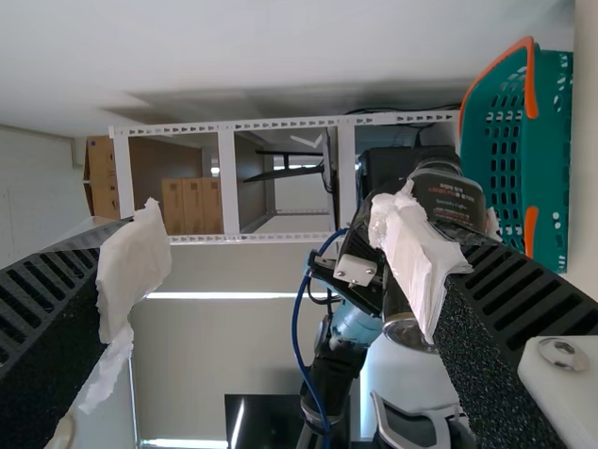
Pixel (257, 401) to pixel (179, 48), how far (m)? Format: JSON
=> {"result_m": 2.25}
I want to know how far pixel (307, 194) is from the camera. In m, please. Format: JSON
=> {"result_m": 2.29}
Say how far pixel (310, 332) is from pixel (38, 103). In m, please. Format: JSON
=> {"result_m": 1.97}
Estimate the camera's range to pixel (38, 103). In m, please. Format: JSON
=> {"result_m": 1.30}
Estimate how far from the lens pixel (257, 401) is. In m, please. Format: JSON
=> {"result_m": 2.44}
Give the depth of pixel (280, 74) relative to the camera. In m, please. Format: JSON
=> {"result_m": 1.03}
